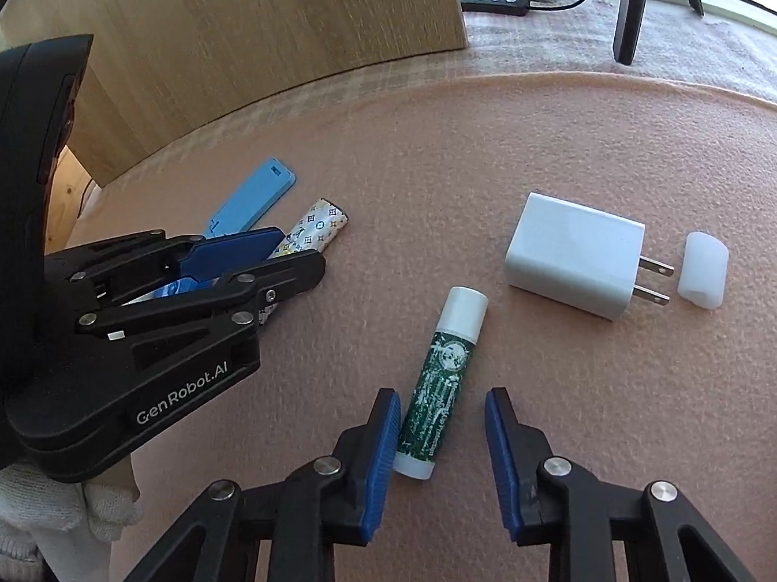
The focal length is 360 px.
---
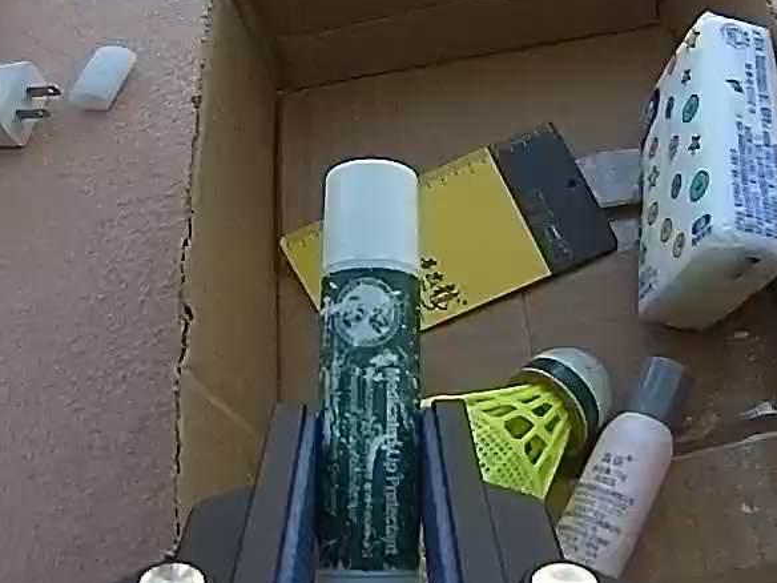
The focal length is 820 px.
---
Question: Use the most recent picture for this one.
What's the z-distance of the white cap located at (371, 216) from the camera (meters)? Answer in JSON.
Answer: {"value_m": 0.129}

